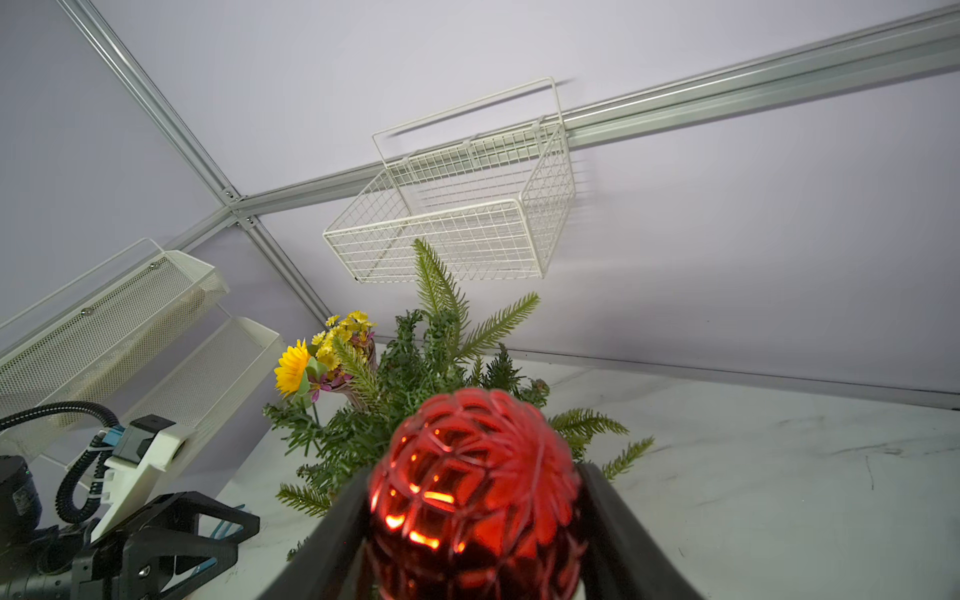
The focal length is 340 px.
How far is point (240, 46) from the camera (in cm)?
48.3
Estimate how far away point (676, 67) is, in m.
0.307
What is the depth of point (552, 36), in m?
0.328
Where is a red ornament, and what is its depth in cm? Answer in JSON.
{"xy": [475, 480], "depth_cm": 7.0}
